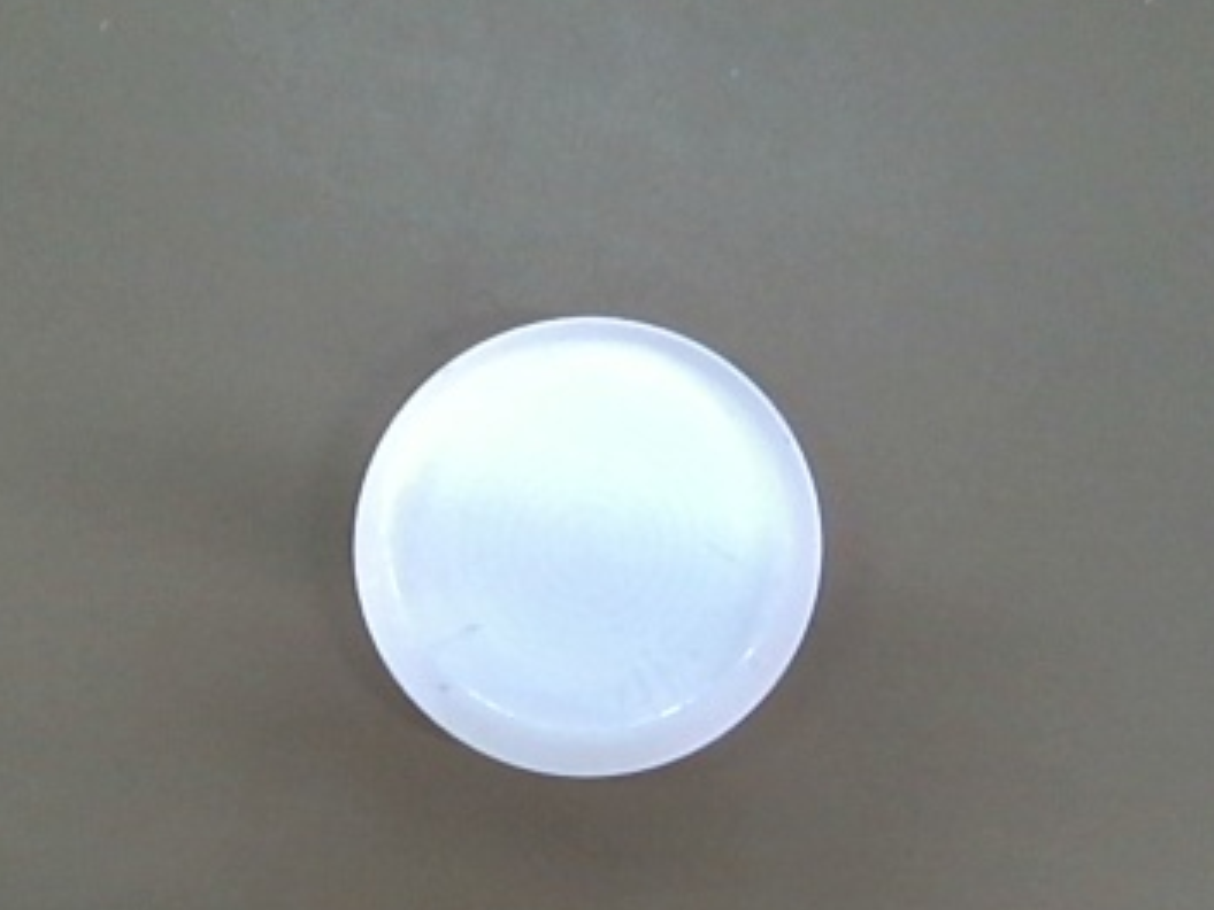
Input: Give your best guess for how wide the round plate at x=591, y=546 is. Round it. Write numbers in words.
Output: eighteen centimetres
